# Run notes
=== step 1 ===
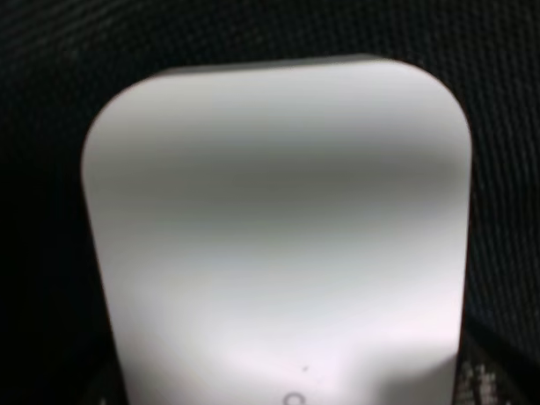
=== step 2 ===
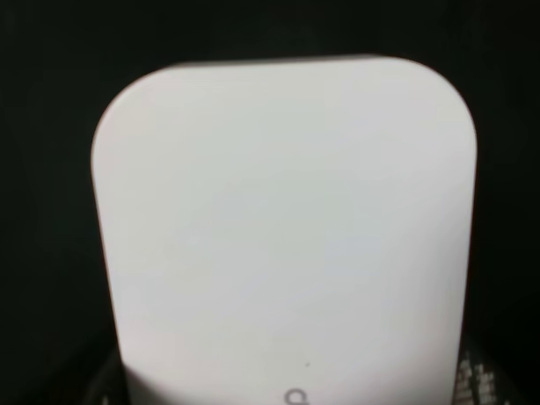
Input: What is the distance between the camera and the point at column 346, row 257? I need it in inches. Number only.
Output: 3.7
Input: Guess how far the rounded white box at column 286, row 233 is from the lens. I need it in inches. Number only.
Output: 3.6
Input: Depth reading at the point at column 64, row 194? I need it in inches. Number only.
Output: 9.1
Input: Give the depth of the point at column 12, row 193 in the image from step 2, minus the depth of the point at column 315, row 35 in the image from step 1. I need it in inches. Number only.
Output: 5.1
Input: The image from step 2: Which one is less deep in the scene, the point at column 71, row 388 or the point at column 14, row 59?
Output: point at column 71, row 388
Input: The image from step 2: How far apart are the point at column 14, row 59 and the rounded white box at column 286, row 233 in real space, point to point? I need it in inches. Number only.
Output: 6.7
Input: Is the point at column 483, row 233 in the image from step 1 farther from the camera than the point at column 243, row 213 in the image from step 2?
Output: Yes.
